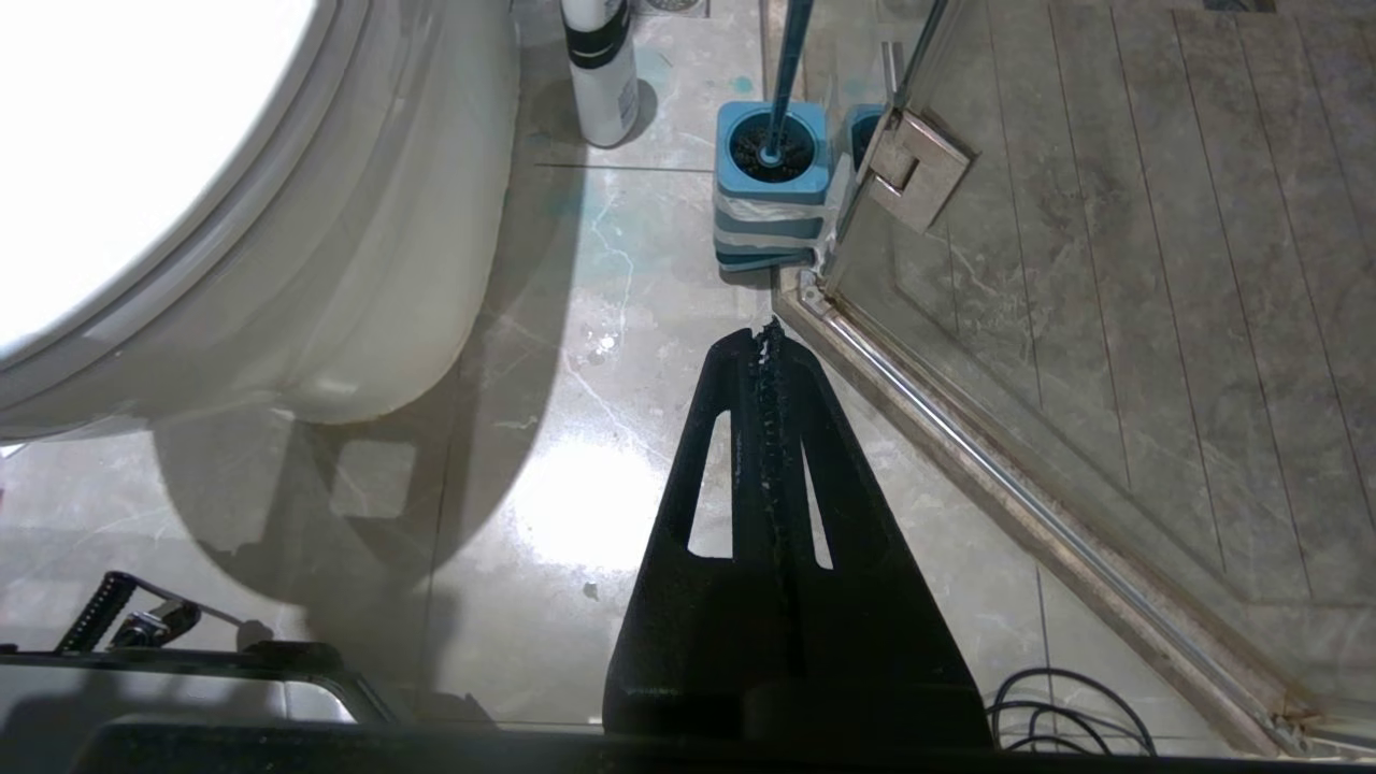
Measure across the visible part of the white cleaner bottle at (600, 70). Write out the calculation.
Actual span ≈ 6.9 cm
Edges: (571, 74), (634, 67)
Apparent span = √((634 − 571)² + (74 − 67)²) = 63 px
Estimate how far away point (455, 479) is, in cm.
67.7
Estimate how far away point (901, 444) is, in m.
0.691
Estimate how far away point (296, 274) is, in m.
0.340
